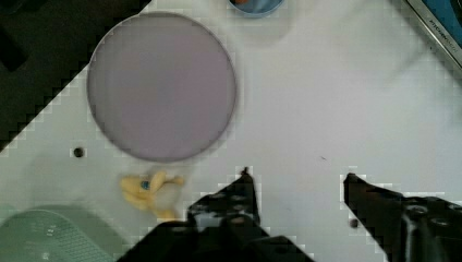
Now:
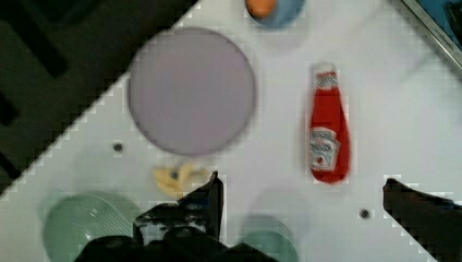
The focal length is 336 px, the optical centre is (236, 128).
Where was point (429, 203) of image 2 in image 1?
on the gripper
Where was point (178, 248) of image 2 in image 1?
on the gripper
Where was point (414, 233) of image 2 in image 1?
on the gripper
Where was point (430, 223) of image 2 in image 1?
on the gripper
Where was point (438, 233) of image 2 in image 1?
on the gripper
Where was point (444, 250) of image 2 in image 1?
on the gripper
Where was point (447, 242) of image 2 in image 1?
on the gripper
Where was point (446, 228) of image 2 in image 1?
on the gripper
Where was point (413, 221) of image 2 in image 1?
on the gripper
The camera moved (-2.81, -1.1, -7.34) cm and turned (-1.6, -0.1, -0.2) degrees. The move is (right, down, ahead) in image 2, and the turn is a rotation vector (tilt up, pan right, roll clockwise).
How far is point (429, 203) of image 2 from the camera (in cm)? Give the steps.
Same point in image 1: it moves with the camera, so can't triangulate
Depth by eye ~ 13.5 cm
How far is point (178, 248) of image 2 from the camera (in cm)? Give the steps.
Same point in image 1: it moves with the camera, so can't triangulate
Depth by eye ~ 9.5 cm
